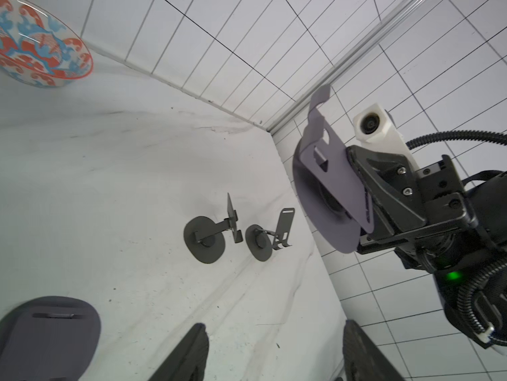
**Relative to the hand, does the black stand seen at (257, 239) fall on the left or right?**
Left.

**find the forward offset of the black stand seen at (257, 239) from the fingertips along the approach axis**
36 cm.

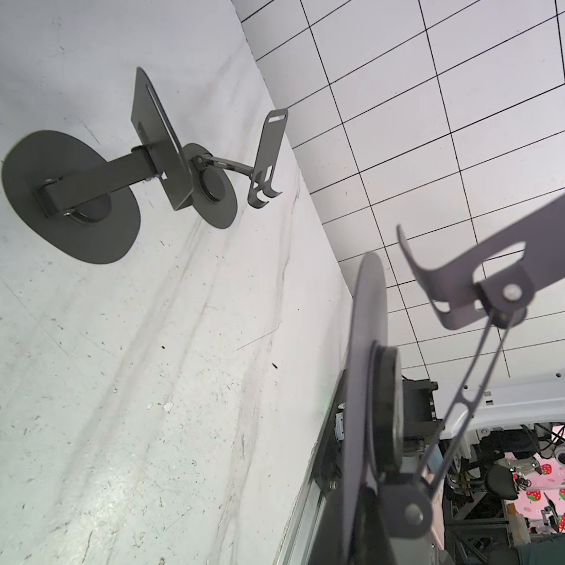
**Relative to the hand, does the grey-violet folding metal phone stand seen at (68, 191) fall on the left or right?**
Left.

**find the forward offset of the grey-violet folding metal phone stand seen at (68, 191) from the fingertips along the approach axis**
16 cm.

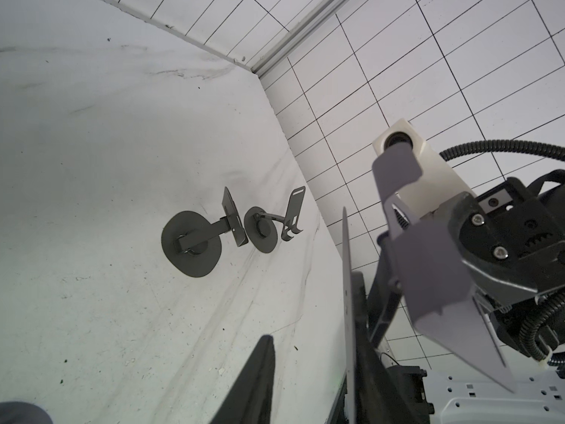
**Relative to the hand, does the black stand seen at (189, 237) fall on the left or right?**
Left.

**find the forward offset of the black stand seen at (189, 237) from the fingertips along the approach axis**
20 cm.

